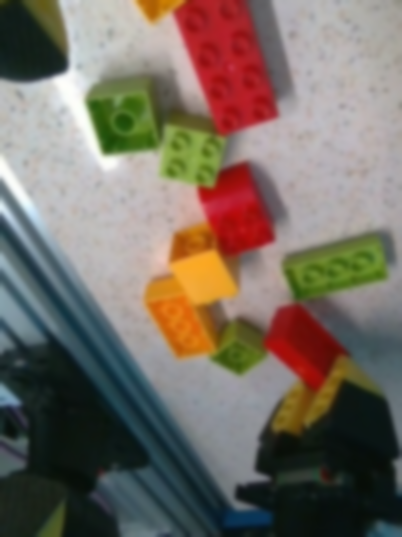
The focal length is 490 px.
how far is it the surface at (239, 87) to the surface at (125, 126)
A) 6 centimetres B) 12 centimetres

A

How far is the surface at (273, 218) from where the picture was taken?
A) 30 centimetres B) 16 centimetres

A

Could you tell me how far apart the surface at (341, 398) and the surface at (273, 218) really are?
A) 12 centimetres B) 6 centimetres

A

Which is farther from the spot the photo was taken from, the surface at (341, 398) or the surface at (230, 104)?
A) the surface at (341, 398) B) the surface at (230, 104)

A

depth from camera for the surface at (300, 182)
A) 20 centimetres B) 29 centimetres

B

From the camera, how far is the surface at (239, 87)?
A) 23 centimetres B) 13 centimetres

A

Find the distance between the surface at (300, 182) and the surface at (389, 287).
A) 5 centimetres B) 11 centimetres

B

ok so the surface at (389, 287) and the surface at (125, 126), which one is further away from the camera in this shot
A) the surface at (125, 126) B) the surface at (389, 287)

B

